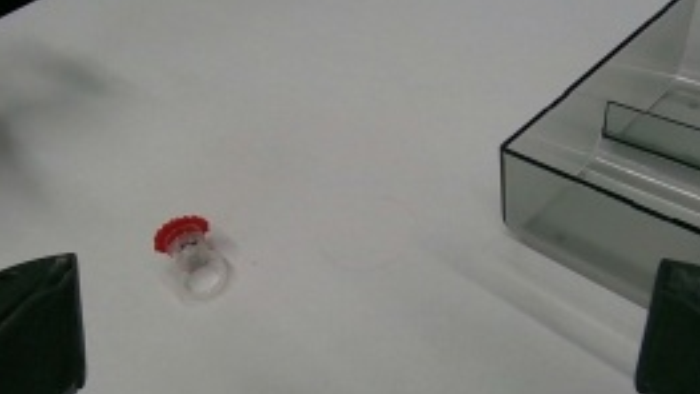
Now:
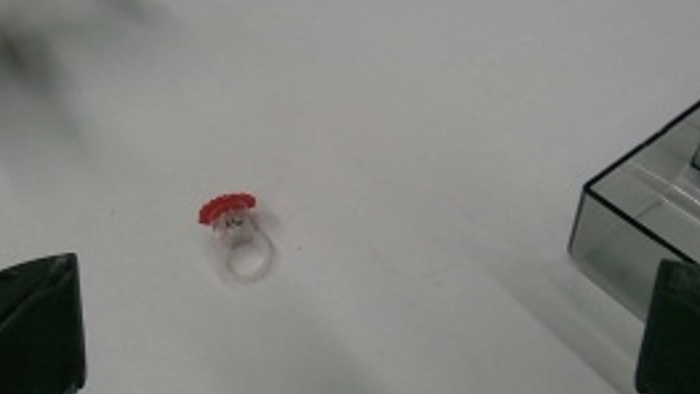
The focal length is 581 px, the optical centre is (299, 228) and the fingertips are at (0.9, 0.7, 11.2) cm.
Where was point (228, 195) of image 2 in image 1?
[181, 218]
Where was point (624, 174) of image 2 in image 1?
[541, 136]
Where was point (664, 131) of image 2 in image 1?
[566, 94]
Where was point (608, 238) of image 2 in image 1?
[538, 199]
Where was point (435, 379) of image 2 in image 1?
[394, 361]
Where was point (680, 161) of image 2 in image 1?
[593, 131]
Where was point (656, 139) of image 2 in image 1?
[560, 102]
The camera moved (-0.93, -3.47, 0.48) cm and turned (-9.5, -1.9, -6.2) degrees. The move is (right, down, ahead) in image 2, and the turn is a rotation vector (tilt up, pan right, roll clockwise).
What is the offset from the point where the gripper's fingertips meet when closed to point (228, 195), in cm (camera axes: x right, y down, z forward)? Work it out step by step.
Match in image 1: (181, 218)
Lens distortion: small
Corrected for the turn = (181, 218) rotated by (9.5, 1.9, 6.2) degrees = (206, 109)
Parallax in y = 109 − 195 = -86 px
Pixels from centre = 109 − 228 = -119 px
Depth = (focal length × move down − pixels from centre × move ahead) / parallax = (581 × (-3.47) − (-119) × 0.48) / (-86) = (-2016.07 − (-57.12)) / (-86) = -1958.95 / (-86) = 22.8 cm
Right of the camera = (x − centre x) × depth / focal length = (228 − 299) × 22.8 / 581 = -2.8 cm
Down from the camera = (y − centre y) × depth / focal length = (195 − 228) × 22.8 / 581 = -1.3 cm
From the fingertips = (right, down, depth) − fingertips = (-2.8, -1.3, 22.8) − (0.9, 0.7, 11.2) = (-3.7, -2.0, 11.6) cm
If I closed now, would that point be between the fingertips? no
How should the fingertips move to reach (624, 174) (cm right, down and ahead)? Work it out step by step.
Match in image 1: (541, 136)
Lens distortion: small
Corrected for the turn = (541, 136) rotated by (9.5, 1.9, 6.2) degrees = (588, 61)
Parallax in y = 61 − 174 = -113 px
Pixels from centre = 61 − 228 = -167 px
Depth = (focal length × move down − pixels from centre × move ahead) / parallax = (581 × (-3.47) − (-167) × 0.48) / (-113) = (-2016.07 − (-80.16)) / (-113) = -1935.91 / (-113) = 17.1 cm
Right of the camera = (x − centre x) × depth / focal length = (624 − 299) × 17.1 / 581 = 9.6 cm
Down from the camera = (y − centre y) × depth / focal length = (174 − 228) × 17.1 / 581 = -1.6 cm
From the fingertips = (right, down, depth) − fingertips = (9.6, -1.6, 17.1) − (0.9, 0.7, 11.2) = (8.7, -2.3, 5.9) cm
If I closed now, would that point be between the fingertips? no
